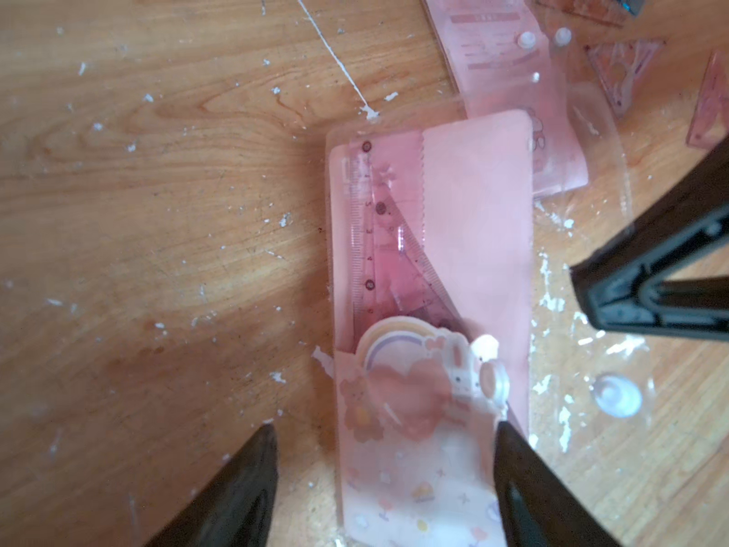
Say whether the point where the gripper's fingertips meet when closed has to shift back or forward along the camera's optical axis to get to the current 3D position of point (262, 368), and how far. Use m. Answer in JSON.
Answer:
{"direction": "forward", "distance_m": 0.052}

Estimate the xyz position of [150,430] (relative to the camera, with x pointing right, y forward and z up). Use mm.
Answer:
(-90, 136, -62)

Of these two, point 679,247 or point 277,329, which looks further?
point 277,329

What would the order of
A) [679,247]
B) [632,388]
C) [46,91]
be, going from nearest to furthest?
[679,247] < [46,91] < [632,388]

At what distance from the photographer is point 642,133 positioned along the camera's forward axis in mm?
233

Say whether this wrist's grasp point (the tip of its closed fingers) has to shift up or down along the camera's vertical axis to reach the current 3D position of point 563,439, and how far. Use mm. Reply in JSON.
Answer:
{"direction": "down", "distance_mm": 40}

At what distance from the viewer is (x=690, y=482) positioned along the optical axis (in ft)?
0.592

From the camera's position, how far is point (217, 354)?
0.146 metres

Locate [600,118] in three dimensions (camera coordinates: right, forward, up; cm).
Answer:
(18.5, 22.7, 11.3)

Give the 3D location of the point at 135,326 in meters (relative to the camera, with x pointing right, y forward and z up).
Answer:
(-0.102, 0.142, -0.022)

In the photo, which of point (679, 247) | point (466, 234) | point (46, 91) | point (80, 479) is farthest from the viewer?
point (46, 91)

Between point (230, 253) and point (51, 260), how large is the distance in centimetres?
7.2

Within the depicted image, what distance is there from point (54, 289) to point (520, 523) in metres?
0.192

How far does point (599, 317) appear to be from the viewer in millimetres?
88

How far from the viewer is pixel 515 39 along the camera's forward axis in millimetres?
215

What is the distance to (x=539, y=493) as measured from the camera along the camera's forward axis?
67mm

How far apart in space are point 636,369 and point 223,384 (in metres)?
0.243

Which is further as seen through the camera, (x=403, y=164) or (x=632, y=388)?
(x=632, y=388)

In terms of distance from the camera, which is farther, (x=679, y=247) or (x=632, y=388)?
(x=632, y=388)

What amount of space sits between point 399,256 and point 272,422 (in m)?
0.094

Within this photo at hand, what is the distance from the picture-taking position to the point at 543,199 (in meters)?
0.199

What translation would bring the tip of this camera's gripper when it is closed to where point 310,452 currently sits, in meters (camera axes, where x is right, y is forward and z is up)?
(-0.030, 0.049, -0.029)

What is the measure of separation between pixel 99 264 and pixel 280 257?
0.258 feet

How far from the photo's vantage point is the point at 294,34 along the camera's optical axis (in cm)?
18.8

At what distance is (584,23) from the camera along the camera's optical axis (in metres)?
0.246

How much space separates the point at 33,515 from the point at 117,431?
0.034 meters

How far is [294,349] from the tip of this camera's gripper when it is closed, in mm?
70
